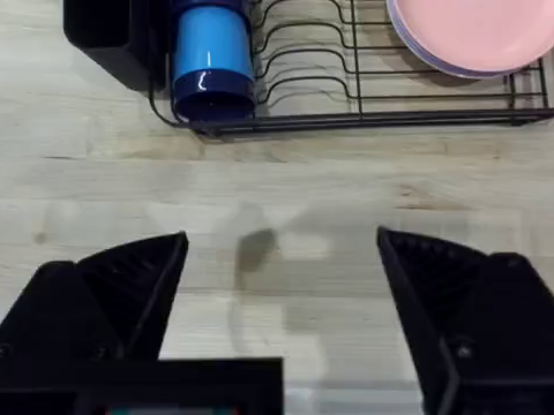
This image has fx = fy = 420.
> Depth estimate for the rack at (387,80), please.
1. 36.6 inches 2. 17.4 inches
2
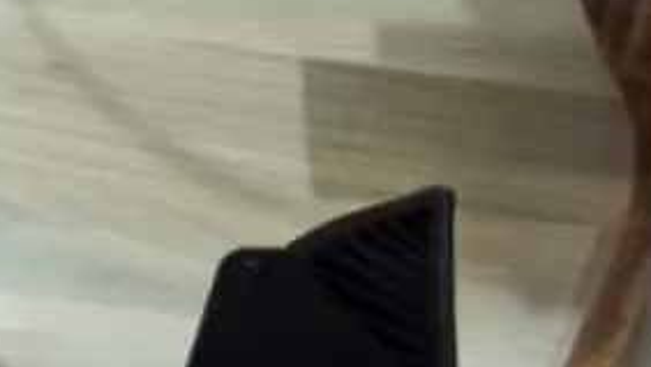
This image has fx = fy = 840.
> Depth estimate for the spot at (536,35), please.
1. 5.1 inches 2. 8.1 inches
2
